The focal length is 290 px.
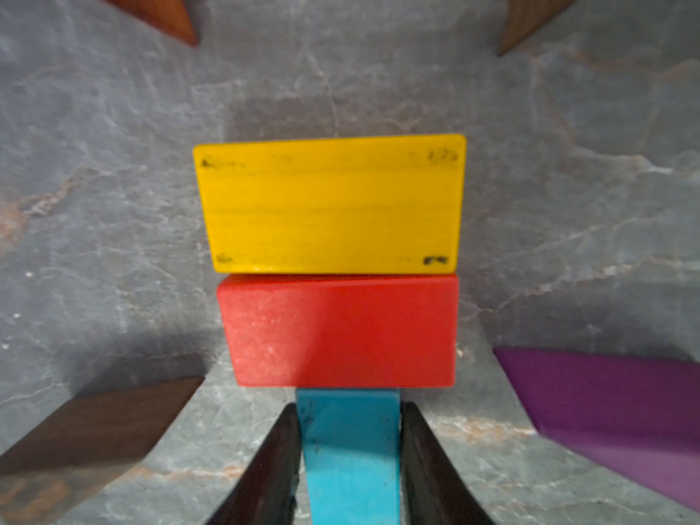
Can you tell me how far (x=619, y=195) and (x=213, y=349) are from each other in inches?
4.92

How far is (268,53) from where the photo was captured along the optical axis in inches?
2.80

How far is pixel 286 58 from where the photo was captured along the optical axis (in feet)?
0.233

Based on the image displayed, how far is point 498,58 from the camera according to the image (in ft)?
0.224

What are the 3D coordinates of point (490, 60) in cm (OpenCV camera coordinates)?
(3.3, -4.4, 6.9)

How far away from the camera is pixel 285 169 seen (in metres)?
0.066

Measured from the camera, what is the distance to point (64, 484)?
0.084m

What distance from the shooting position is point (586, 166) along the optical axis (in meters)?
0.074

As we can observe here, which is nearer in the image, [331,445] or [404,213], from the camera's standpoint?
[404,213]

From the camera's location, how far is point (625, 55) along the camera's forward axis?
67 millimetres

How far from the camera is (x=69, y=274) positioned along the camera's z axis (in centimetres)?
9.5

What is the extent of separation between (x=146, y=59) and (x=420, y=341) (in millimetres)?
96

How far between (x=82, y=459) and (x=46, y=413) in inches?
2.10

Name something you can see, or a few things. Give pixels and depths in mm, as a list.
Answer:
- long teal bar (349, 449): 88 mm
- yellow block (329, 204): 68 mm
- red block (339, 332): 76 mm
- brown wedge (84, 436): 90 mm
- purple wedge (643, 418): 70 mm

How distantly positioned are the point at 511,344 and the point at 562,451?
0.151ft

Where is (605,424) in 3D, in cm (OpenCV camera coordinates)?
(5.8, 3.4, 6.8)

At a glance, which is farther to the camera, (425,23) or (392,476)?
(392,476)

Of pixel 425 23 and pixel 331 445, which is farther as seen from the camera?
pixel 331 445
